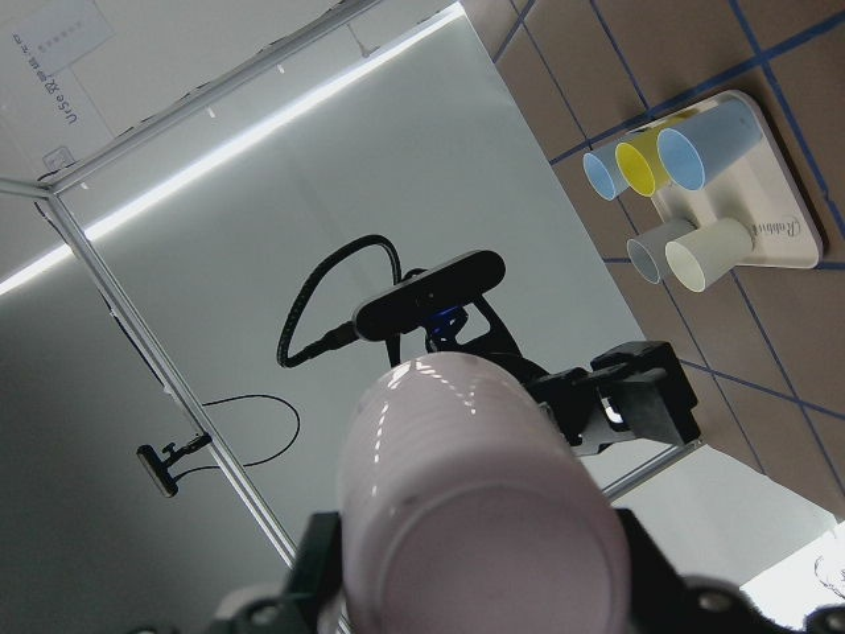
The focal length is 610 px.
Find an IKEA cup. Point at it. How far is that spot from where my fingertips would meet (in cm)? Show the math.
Where the fingertips would meet: at (470, 538), depth ≈ 16.0 cm
IKEA cup: at (708, 141), depth ≈ 63.2 cm
Ahead = object depth - fingertip depth = 63.2 - 16.0 = 47.2 cm
Right of the fingertips ≈ 28.0 cm
Down from the fingertips ≈ -23.8 cm
Distance = √(ahead² + right² + down²) = √(47.2² + 28.0² + (-23.8)²) = 59.8 cm
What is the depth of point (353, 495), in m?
0.136
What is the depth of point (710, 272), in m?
0.765
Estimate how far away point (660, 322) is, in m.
1.229
